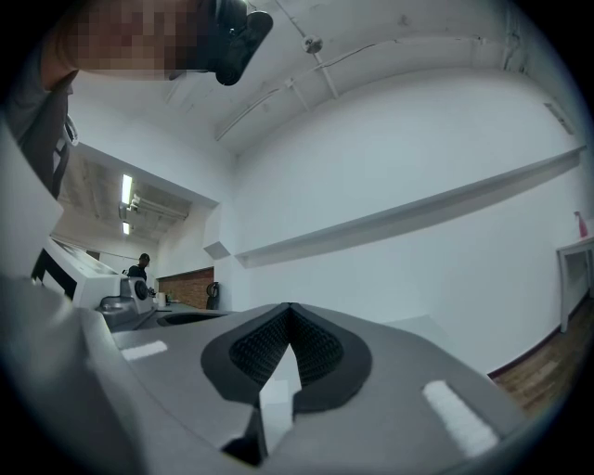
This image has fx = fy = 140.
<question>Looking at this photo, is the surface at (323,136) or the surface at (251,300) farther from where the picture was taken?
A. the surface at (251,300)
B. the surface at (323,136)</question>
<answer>A</answer>
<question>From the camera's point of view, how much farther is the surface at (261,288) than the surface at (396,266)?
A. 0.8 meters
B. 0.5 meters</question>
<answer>B</answer>
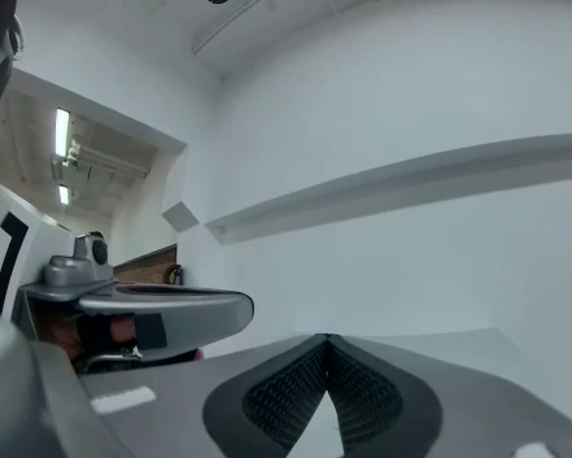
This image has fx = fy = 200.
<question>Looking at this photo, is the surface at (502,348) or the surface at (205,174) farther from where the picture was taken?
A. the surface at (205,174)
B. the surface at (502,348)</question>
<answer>A</answer>
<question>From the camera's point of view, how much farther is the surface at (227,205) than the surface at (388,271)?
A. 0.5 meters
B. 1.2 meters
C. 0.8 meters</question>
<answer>A</answer>
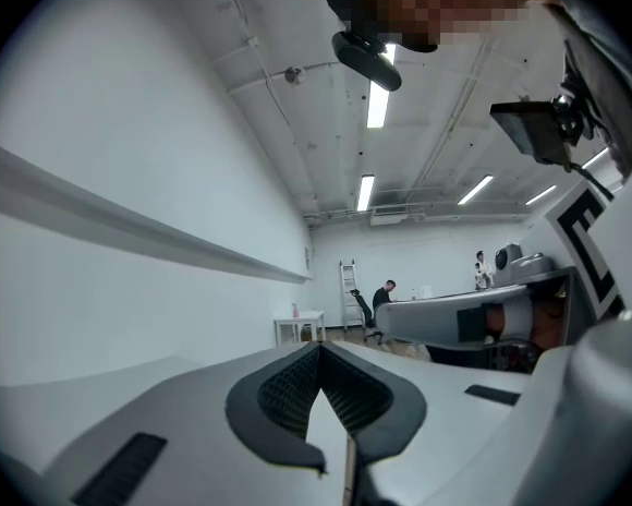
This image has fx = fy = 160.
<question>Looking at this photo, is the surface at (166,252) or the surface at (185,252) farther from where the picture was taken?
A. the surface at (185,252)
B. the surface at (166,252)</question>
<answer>A</answer>
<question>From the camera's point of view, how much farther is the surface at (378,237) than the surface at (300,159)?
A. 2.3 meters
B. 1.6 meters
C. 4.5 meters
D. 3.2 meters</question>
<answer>A</answer>
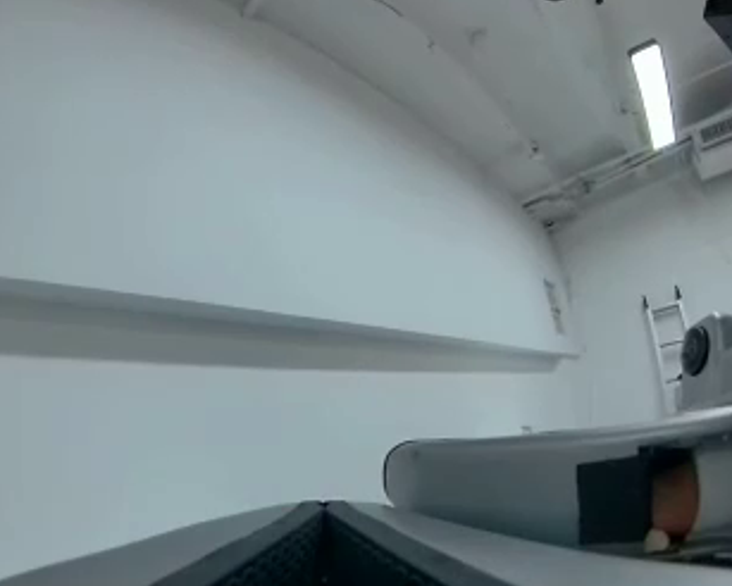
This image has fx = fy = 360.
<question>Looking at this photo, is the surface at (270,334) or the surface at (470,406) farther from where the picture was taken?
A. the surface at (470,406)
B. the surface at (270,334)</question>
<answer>A</answer>
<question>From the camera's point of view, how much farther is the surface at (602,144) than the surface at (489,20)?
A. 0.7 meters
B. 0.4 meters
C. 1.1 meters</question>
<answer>C</answer>
